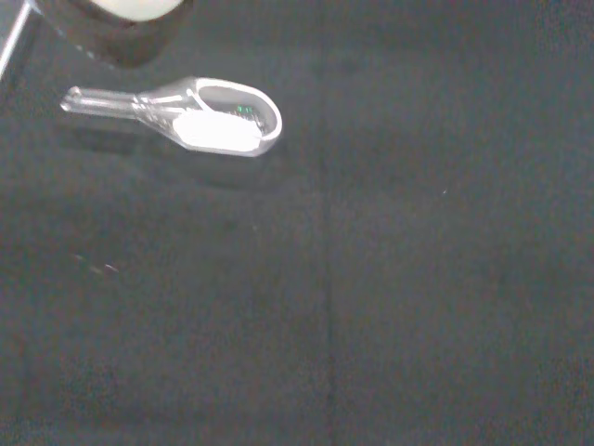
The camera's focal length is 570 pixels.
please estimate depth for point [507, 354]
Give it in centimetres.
Roughly 26.4cm
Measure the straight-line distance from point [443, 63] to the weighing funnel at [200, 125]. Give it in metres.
Roughly 0.170m
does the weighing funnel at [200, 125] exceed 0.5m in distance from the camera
No
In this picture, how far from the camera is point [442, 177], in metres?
Roughly 0.312m
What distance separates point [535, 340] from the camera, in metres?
Roughly 0.271m
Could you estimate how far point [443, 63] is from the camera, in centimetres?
Roughly 36.3cm
